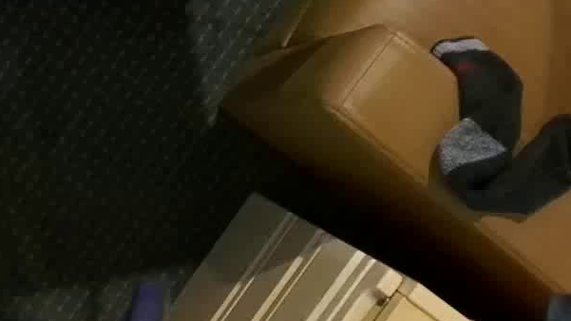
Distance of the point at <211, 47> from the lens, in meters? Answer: 1.34
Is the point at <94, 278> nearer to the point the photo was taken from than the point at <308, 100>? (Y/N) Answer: N
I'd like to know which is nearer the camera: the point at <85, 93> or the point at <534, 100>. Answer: point at <534, 100>
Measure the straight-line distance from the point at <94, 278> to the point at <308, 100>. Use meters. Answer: 0.77
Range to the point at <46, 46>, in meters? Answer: 1.27
